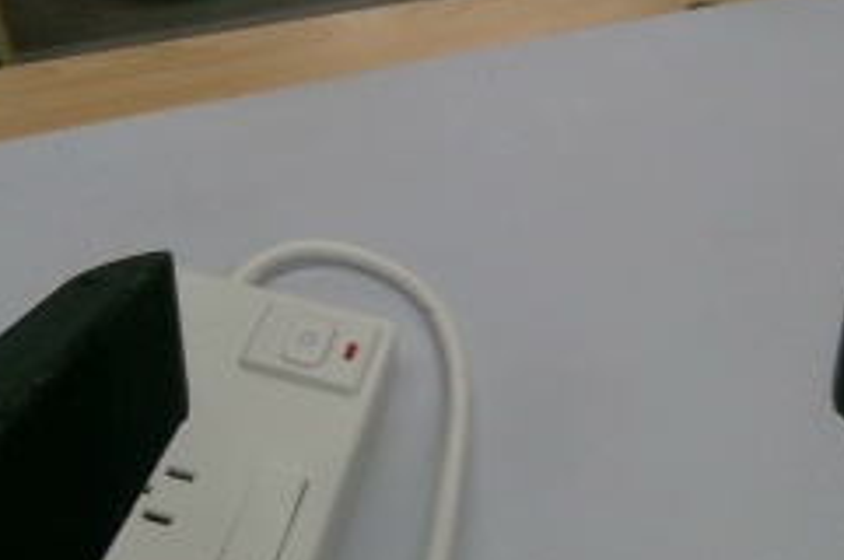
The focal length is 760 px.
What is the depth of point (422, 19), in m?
0.488
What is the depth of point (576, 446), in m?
0.252
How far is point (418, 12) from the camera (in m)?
0.495
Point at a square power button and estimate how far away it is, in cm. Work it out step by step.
Location: (313, 344)
Edges: (256, 331), (368, 359)
Span in the image = √((368 − 256)² + (359 − 331)²) = 115 px
Real span ≈ 3.7 cm
Depth = focal length × real span / span in the image = 760 × 3.7 / 115 = 24.5 cm
